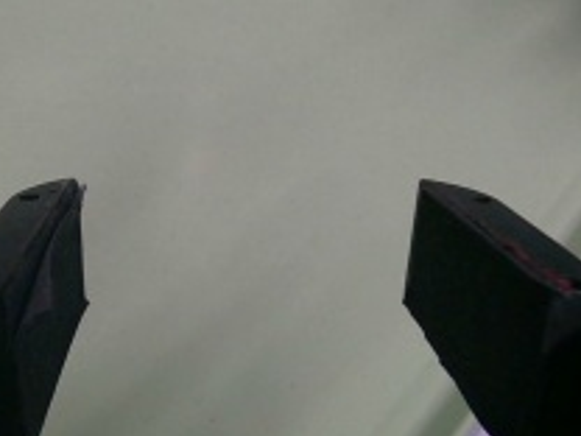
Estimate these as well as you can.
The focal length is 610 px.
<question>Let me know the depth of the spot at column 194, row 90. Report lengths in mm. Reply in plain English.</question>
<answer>In this image, the depth of the spot at column 194, row 90 is roughly 204 mm.</answer>
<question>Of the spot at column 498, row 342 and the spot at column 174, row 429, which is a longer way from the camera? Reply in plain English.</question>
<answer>When the spot at column 498, row 342 and the spot at column 174, row 429 are compared by camera distance, the farther is the spot at column 174, row 429.</answer>
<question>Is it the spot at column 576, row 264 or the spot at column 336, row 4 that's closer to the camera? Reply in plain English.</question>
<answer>For the spot at column 576, row 264 versus the spot at column 336, row 4, closer to the camera is the spot at column 576, row 264.</answer>
